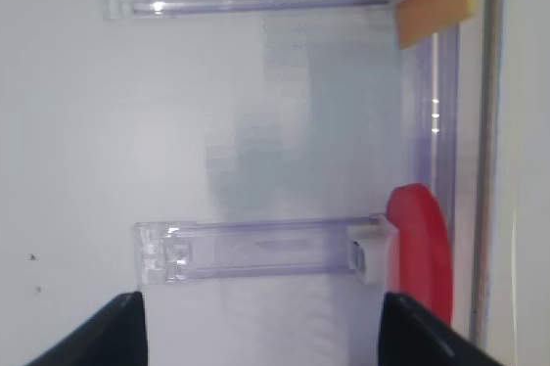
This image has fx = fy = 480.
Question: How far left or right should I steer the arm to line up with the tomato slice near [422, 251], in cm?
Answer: 7.3 cm to the right

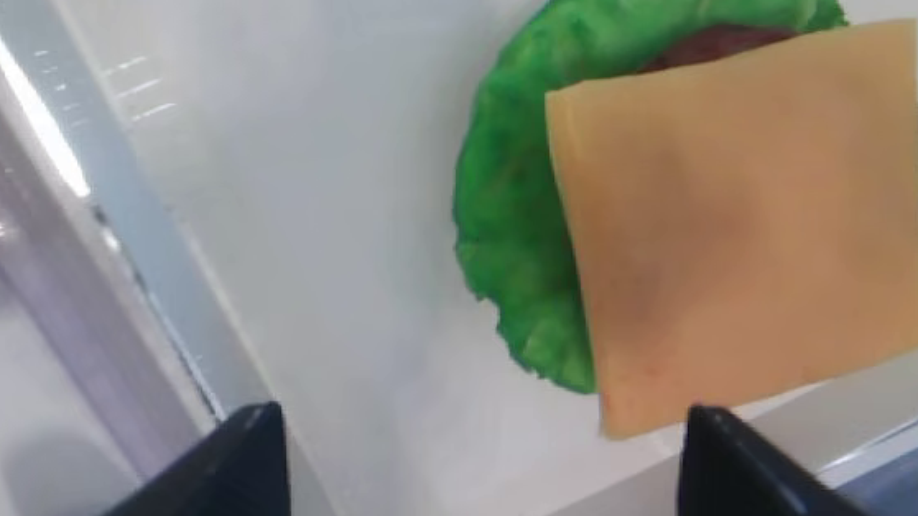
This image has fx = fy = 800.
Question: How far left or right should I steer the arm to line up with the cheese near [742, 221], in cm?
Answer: 6.1 cm to the right

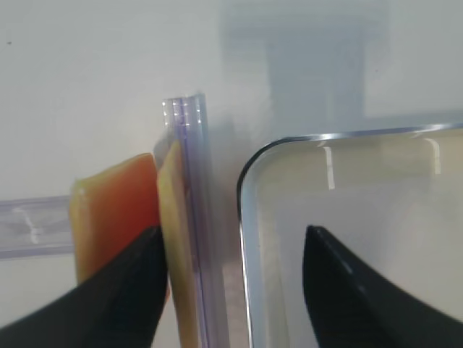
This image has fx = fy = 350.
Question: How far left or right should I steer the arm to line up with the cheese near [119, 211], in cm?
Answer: 4.1 cm to the left

